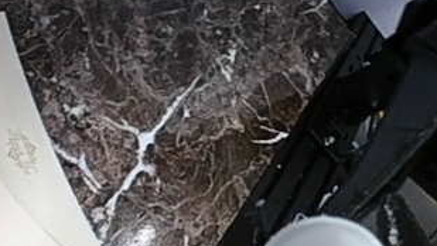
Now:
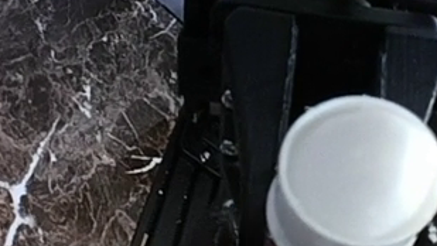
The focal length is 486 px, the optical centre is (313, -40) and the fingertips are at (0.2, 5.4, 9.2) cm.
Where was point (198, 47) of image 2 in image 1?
[389, 59]
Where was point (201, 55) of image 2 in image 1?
[389, 66]
